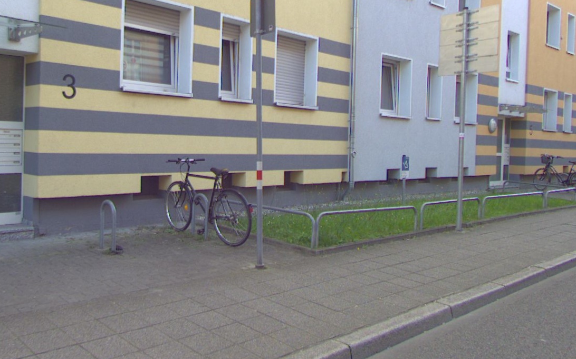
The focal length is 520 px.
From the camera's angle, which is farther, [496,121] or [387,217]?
[496,121]

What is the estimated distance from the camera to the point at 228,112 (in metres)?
8.56

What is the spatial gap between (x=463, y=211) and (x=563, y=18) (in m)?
12.5

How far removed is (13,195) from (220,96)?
351 cm

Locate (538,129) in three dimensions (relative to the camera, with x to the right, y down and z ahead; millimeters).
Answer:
(7979, -1615, 18439)

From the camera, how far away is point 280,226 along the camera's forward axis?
7.61 meters

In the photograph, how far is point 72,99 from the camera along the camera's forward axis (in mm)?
6403

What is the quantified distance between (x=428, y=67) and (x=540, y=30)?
6887 mm

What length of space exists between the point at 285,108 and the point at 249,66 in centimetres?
115

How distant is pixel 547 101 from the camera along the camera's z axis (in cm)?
1880

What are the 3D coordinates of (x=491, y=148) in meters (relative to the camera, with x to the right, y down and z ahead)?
(5.70, -0.90, 16.08)

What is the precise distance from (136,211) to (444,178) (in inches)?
369

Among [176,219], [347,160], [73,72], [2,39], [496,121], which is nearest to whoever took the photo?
[2,39]

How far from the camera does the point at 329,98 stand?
1069cm

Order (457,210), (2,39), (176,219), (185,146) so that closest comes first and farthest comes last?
(2,39) < (176,219) < (185,146) < (457,210)

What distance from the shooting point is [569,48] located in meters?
20.0

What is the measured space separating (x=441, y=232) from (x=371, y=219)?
1123 millimetres

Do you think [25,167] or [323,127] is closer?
[25,167]

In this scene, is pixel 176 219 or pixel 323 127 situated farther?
pixel 323 127

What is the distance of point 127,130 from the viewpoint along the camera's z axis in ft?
23.2

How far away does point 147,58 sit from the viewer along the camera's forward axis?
7.83 m

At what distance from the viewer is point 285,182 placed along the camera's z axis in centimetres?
1046

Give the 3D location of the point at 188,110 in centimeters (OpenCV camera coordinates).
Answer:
(-154, -103, 792)
